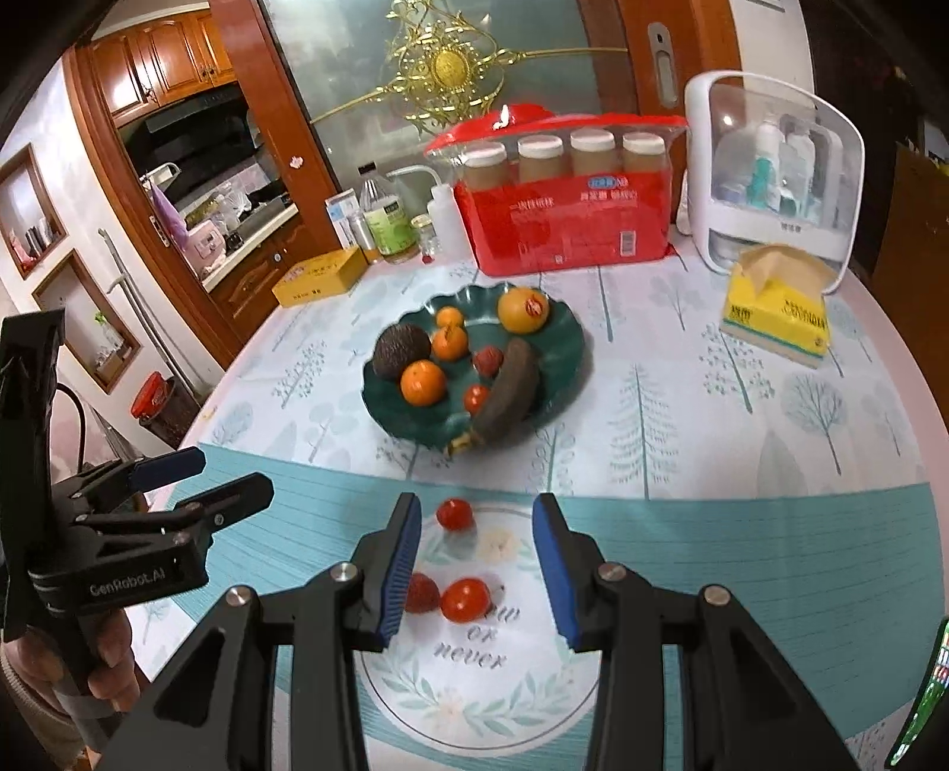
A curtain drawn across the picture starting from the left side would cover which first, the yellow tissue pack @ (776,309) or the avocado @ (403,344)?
The avocado.
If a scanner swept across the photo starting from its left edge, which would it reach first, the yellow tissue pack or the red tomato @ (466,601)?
The red tomato.
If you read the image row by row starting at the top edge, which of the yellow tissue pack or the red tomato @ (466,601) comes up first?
The yellow tissue pack.
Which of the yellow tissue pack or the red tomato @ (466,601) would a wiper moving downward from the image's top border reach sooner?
The yellow tissue pack.
